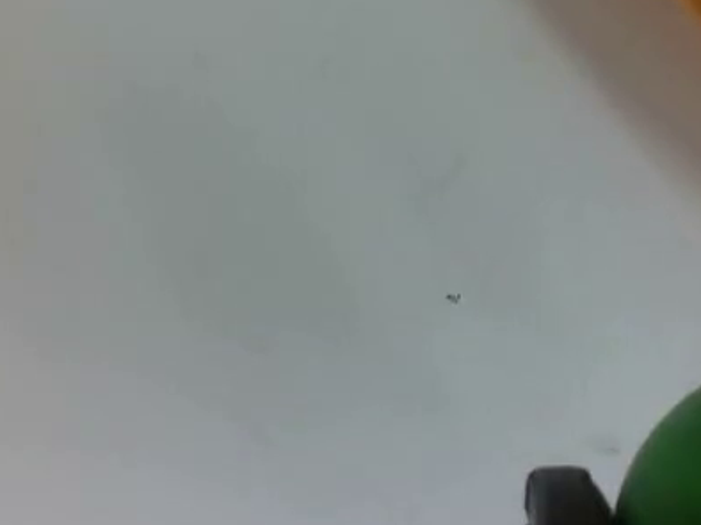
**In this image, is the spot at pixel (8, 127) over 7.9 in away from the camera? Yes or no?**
Yes

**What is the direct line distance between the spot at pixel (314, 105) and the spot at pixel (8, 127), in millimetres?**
I'd say 79 mm.

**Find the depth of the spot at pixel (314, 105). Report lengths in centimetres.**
I'd estimate 28.6 cm.

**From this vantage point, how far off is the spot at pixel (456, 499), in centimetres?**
That's 28.7 cm.

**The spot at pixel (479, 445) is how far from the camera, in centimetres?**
Depth: 28.8 cm.

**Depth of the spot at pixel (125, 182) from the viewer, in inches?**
I'd estimate 11.2 in.

